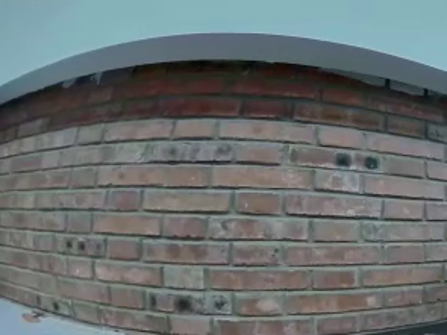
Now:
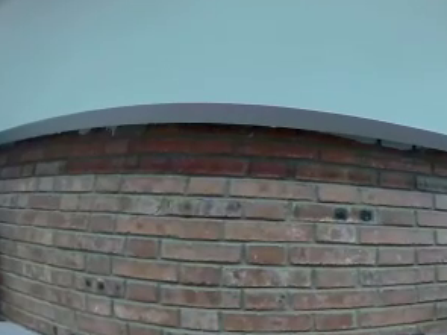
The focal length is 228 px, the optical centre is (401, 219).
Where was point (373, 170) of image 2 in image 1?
[380, 114]
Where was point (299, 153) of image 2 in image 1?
[298, 93]
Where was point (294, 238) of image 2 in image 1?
[290, 185]
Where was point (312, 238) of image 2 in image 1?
[311, 186]
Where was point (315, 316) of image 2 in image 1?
[313, 272]
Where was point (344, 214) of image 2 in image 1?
[347, 160]
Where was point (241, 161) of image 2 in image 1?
[233, 100]
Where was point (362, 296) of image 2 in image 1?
[365, 252]
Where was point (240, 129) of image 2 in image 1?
[233, 67]
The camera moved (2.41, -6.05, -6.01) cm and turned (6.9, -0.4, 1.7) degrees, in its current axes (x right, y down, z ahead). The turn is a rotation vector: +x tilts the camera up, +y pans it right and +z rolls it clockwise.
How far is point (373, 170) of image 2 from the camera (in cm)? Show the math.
In image 1: (380, 114)
Lens distortion: too large to triangulate
Depth by eye ~ 66.2 cm
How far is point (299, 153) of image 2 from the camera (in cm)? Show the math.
In image 1: (298, 93)
Lens distortion: too large to triangulate
Depth by eye ~ 59.0 cm
